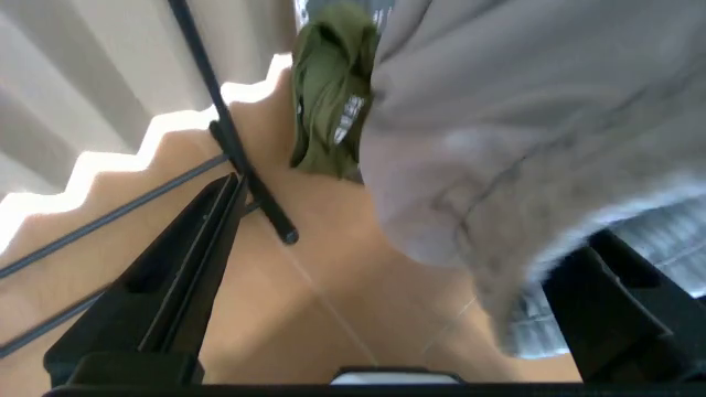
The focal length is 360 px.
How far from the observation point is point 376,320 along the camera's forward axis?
28.87 inches

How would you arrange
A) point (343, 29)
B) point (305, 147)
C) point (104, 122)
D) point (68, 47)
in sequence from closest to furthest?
1. point (343, 29)
2. point (305, 147)
3. point (68, 47)
4. point (104, 122)

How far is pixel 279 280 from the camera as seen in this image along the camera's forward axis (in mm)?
769

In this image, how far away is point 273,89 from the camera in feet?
3.326

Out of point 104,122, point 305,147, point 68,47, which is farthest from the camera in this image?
point 104,122

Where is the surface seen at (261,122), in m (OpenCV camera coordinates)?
(-0.230, -0.193, 0.959)

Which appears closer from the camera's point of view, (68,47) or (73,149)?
(68,47)

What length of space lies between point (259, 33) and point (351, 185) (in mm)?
437

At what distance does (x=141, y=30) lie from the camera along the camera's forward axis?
70.0cm

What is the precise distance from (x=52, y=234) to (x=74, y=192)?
10.3 cm

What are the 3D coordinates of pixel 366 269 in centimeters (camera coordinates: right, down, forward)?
(3.9, 16.1, 78.4)

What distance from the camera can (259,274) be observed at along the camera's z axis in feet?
2.543

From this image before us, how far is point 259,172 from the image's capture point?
0.886 meters

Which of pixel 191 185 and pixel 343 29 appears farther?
pixel 191 185

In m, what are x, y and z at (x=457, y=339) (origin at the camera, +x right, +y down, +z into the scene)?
(0.220, 0.291, 0.727)

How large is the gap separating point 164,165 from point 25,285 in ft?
1.209

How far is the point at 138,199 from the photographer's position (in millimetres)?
842

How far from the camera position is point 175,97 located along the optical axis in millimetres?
861

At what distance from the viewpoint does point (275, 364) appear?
0.691 meters

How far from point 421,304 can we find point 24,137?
85.8 centimetres

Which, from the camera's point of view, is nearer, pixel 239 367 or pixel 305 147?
pixel 305 147

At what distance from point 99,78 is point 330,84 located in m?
0.558

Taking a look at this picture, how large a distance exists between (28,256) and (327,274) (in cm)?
63.8
